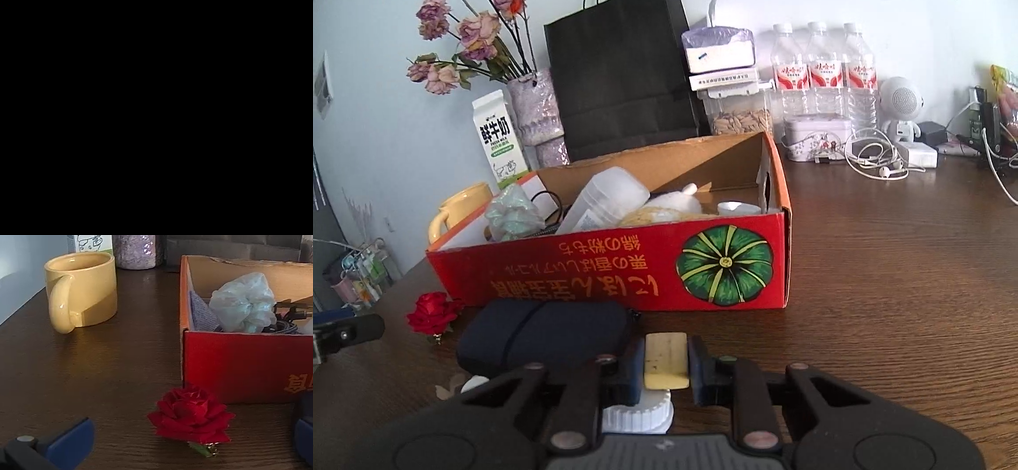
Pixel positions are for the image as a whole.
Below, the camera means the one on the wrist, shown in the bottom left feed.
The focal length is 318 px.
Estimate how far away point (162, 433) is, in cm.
20.9
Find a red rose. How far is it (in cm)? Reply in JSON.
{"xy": [191, 417], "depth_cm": 21.3}
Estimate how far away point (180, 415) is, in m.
0.216
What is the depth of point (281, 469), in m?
0.208
